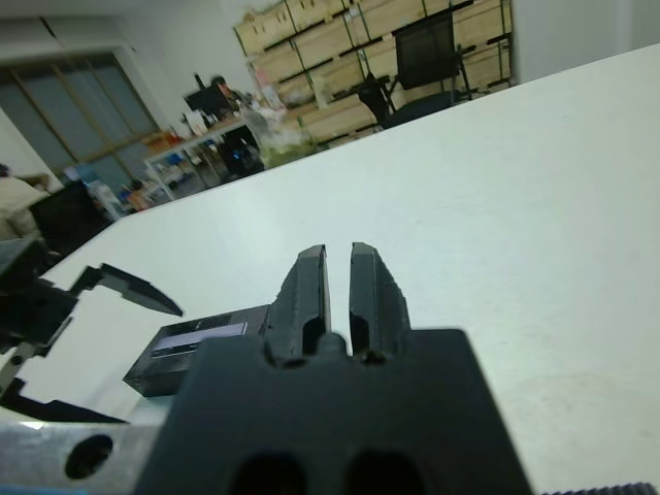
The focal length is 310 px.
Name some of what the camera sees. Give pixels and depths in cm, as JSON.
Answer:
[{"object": "person", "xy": [222, 94], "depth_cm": 343.5}, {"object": "black chair", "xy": [428, 57], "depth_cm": 204.1}]

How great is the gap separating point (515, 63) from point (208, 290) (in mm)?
2685

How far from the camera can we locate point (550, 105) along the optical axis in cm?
42.5

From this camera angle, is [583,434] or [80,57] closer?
[583,434]

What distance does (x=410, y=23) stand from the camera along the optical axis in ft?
7.087

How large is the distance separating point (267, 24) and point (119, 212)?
258.7 cm

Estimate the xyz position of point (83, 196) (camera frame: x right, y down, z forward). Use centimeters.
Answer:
(-162.5, -42.9, 190.8)

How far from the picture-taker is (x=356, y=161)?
53.6cm

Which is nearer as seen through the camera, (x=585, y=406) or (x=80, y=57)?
(x=585, y=406)

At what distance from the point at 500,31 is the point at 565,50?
44.2 cm

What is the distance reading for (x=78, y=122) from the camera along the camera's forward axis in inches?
143.81

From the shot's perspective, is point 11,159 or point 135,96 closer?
point 11,159

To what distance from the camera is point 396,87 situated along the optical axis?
7.454 ft

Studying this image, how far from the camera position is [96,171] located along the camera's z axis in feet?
12.307

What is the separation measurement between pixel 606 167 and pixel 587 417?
23.9cm

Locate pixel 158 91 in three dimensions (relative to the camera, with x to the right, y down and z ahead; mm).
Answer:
(-2528, -2400, 4205)

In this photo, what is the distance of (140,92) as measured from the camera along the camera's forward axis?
4262 millimetres

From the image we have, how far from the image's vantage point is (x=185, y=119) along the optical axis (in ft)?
10.924
